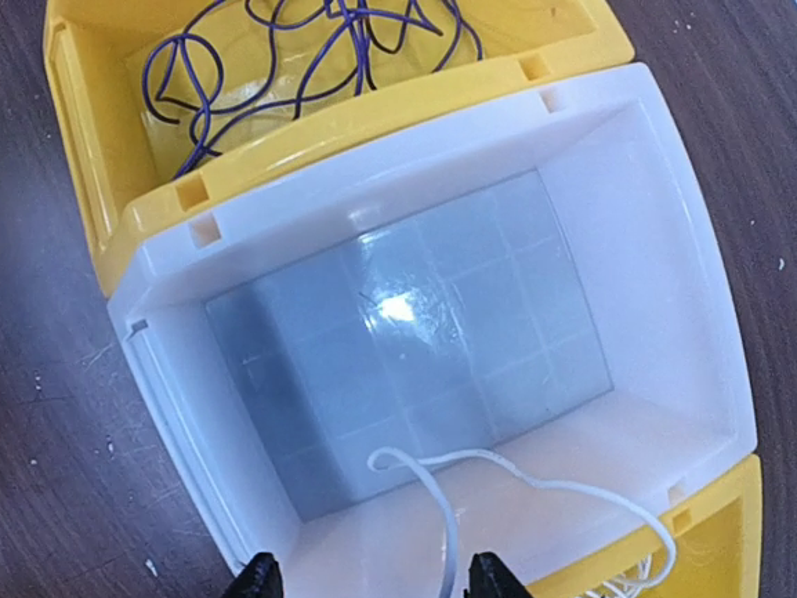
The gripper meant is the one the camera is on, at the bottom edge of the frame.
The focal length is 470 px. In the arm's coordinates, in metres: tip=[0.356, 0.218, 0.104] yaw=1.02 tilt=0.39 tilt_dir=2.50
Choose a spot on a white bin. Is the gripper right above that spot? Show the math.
White bin: pixel (637, 221)
Going straight down, the gripper lands at: (365, 459)
Offset right in the picture: about 0.082 m
Offset up in the picture: about 0.084 m
Picture right, in the arm's axes = (cos(yaw), sin(yaw)) = (cos(1.02), sin(1.02)) = (0.523, 0.852)
Picture up, in the arm's axes = (-sin(yaw), cos(yaw)) = (-0.852, 0.523)
Move = offset right * picture right + offset up * picture up = 0.082 * (0.523, 0.852) + 0.084 * (-0.852, 0.523) = (-0.029, 0.114) m
Target = tip + move = (0.356, 0.218) + (-0.029, 0.114) = (0.327, 0.332) m
Distance to move = sqrt((-0.029)^2 + 0.114^2) = 0.118 m
Lined up (within 0.02 m)? 0.118 >= 0.02, so no
